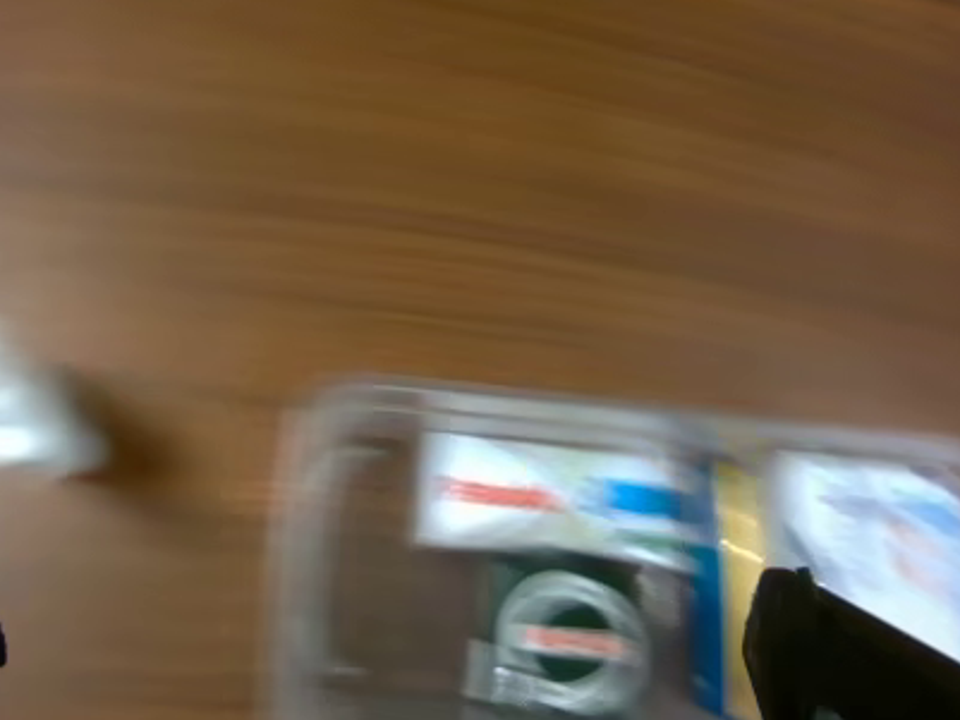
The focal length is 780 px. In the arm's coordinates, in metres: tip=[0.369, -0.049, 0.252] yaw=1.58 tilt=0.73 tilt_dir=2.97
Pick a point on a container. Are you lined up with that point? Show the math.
Container: pixel (951, 501)
Spot straight below the gripper: (272, 559)
Offset right in the picture ≈ 0.281 m
Offset up in the picture ≈ 0.027 m
Picture right, in the arm's axes = (cos(yaw), sin(yaw)) = (cos(1.58), sin(1.58)) = (-0.009, 1.000)
Picture up, in the arm's axes = (-sin(yaw), cos(yaw)) = (-1.000, -0.009)
Move = offset right × picture right + offset up × picture up = 0.281 × (-0.009, 1.000) + 0.027 × (-1.000, -0.009) = (-0.030, 0.281) m
New position = tip + move = (0.369, -0.049) + (-0.030, 0.281) = (0.339, 0.232) m
Distance to move = √((-0.030)² + 0.281²) = 0.283 m
Lined up (within 0.02 m)? 0.283 ≥ 0.02, so no
